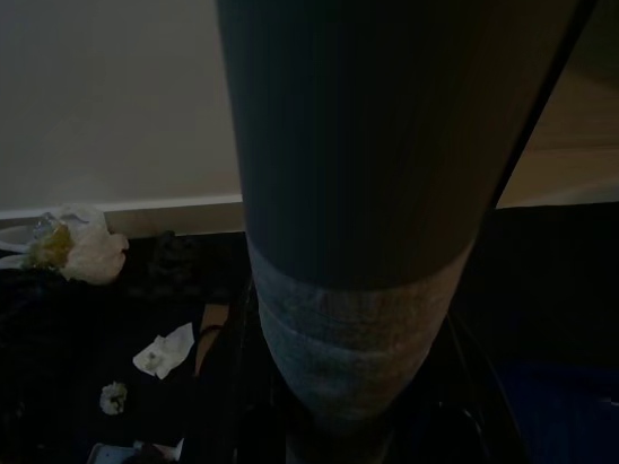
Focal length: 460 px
- From the camera's point of view, is the point at (x=102, y=289) or the point at (x=371, y=254) farther away?
- I think the point at (x=102, y=289).
- How far does the point at (x=574, y=436) sit from the point at (x=403, y=209) (cm)?
- Roughly 73.6 cm.
- nearer the camera? the point at (x=574, y=436) or the point at (x=443, y=243)
- The point at (x=443, y=243) is closest.
